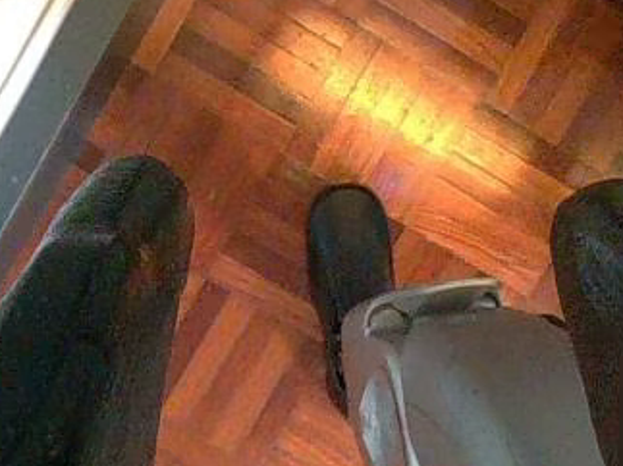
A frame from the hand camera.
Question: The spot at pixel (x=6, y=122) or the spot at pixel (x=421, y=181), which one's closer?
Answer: the spot at pixel (x=6, y=122)

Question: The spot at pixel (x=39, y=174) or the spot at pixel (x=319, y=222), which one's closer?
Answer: the spot at pixel (x=39, y=174)

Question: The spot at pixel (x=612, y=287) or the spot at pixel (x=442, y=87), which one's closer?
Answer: the spot at pixel (x=612, y=287)

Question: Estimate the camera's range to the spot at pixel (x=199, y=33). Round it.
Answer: 25 in

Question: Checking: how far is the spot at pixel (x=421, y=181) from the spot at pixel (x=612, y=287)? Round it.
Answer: 23 in

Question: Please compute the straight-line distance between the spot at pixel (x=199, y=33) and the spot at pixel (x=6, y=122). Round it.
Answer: 7 in

